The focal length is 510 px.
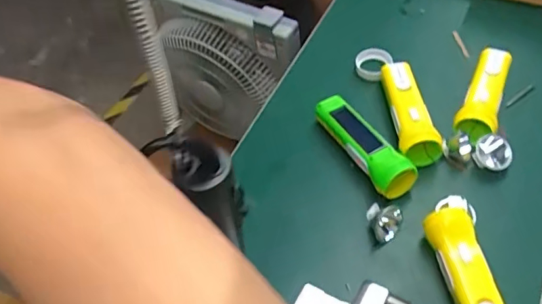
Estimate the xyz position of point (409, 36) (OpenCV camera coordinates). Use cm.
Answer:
(22.9, -19.2, 85.1)

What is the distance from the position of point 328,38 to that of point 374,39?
0.245ft

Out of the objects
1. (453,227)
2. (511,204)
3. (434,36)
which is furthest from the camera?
(434,36)

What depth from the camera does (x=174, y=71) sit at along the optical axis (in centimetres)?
111.7

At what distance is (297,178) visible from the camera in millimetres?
688

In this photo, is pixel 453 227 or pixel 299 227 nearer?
pixel 453 227

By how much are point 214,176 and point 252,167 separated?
399mm

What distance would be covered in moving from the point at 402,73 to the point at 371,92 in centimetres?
6.7

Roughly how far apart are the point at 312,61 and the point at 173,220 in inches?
24.80

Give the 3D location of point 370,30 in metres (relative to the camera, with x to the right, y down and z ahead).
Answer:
(0.164, -0.201, 0.846)

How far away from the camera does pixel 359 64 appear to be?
2.625ft

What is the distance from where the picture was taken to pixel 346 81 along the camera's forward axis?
78.2 cm

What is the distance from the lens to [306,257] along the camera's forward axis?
2.045 ft

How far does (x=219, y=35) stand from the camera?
39.96 inches

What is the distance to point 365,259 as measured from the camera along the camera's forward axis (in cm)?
59.8

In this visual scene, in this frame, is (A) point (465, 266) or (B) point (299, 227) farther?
(B) point (299, 227)

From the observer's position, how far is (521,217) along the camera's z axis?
2.018 feet

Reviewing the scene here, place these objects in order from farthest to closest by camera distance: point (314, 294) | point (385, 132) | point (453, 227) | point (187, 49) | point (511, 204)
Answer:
point (187, 49)
point (385, 132)
point (511, 204)
point (453, 227)
point (314, 294)

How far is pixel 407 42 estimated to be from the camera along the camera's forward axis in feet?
2.757

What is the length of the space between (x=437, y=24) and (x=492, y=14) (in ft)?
0.319

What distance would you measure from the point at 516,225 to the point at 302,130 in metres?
0.294

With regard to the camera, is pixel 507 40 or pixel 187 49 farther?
pixel 187 49

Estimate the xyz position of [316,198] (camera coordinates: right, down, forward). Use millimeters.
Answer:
(59, 61, 666)
